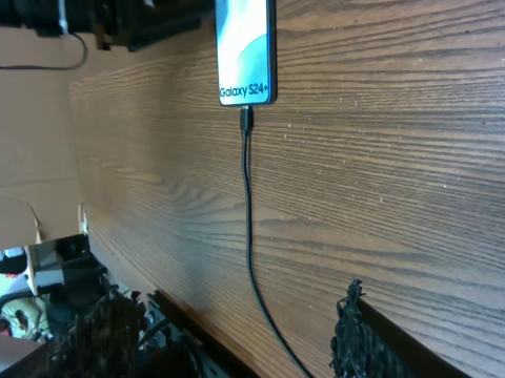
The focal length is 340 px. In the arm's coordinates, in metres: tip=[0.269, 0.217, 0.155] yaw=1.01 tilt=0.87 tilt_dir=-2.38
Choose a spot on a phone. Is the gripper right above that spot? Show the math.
Phone: at (245, 16)
Spot straight below the gripper: (454, 203)
Gap right in the picture ≈ -0.177 m
Gap up in the picture ≈ 0.131 m
Picture right, in the arm's axes = (cos(yaw), sin(yaw)) = (cos(1.01), sin(1.01)) = (0.532, 0.847)
Picture up, in the arm's axes = (-sin(yaw), cos(yaw)) = (-0.847, 0.532)
Move = gap right * picture right + gap up * picture up = -0.177 * (0.532, 0.847) + 0.131 * (-0.847, 0.532) = (-0.205, -0.080) m
Target = tip + move = (0.269, 0.217) + (-0.205, -0.080) = (0.064, 0.137) m
Distance to move = sqrt((-0.205)^2 + (-0.080)^2) = 0.220 m
Lined up (within 0.02 m)? 0.220 >= 0.02, so no
